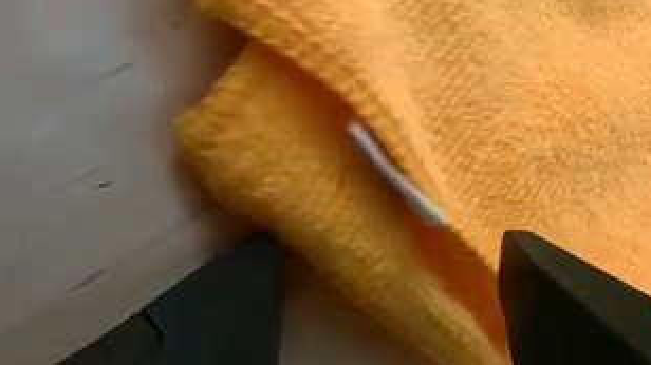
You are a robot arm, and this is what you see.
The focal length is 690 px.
- range to the small white tag @ 396,174 (centimetres): 11.0
- camera-to-pixel 72,226 distance (centimetres): 9.1
- distance from camera to pixel 113,91 (centimetres): 9.4
